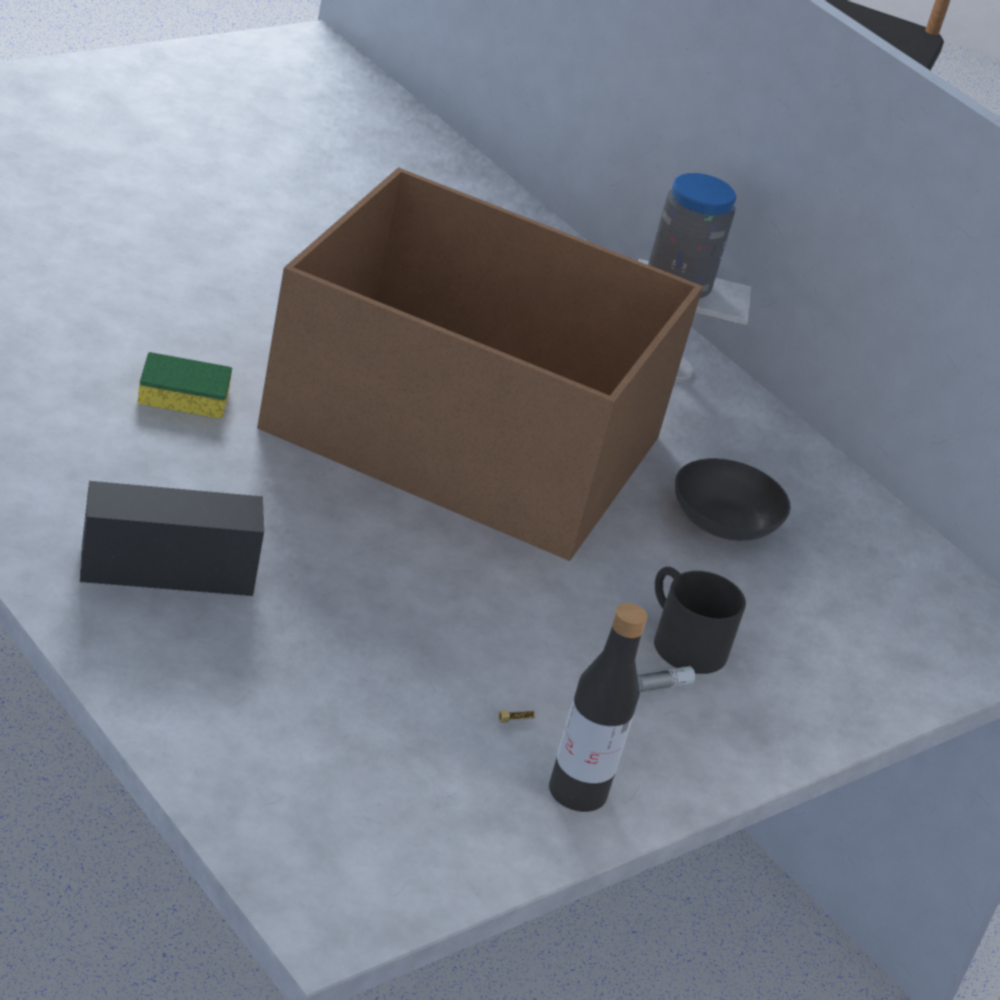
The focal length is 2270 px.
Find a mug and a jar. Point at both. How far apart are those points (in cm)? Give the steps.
Mug: pixel (697, 619), depth ≈ 239.3 cm
Jar: pixel (694, 229), depth ≈ 275.0 cm
Difference across the image ≈ 45.4 cm
Depth difference = 275.0 − 239.3 = 35.7 cm
Total distance = √(difference across the image² + depth difference²) = √(45.4² + 35.7²) = 57.8 cm
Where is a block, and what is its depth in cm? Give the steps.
Pixel: (171, 538)
Edge pixels: (83, 531), (261, 547)
Size in the image = √((261 − 83)² + (547 − 531)²) = 179 px
Actual size ≈ 18.1 cm
Depth = focal length × actual size ÷ size in the image = 2270 × 18.1 ÷ 179 = 229.5 cm
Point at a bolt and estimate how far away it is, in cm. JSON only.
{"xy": [515, 715], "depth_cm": 231.0}
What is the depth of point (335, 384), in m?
2.557
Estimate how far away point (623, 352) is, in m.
2.735
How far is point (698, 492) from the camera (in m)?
2.691
